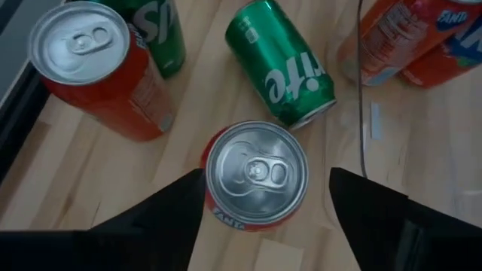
[request] If the rule is 'grab the upright red can located at (254, 177) unless it is closer to the camera than the green can located at (282, 64)', should the upright red can located at (254, 177) be grabbed?
[reply] no
[request] If you set aside whichever of the upright red can located at (254, 177) and the green can located at (282, 64) is farther from the camera, is the upright red can located at (254, 177) what remains?
[reply] yes
